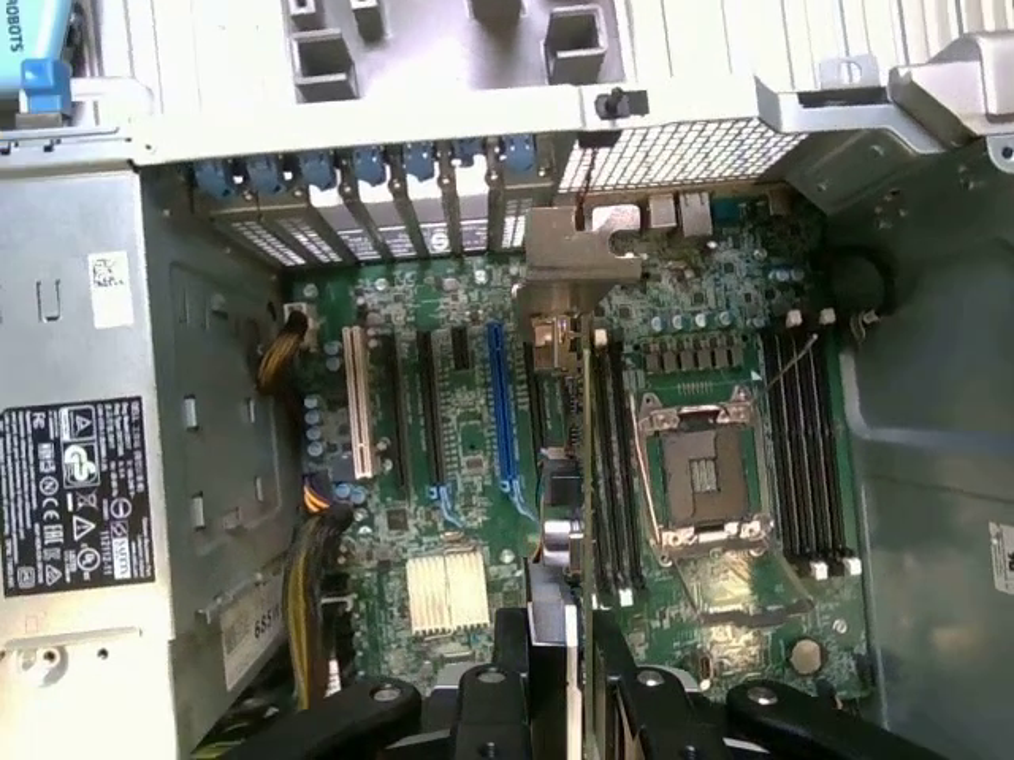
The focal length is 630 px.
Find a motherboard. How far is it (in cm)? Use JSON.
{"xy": [438, 426], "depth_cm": 35.7}
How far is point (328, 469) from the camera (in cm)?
35.9
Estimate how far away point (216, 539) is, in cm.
25.3
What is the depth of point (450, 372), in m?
0.37
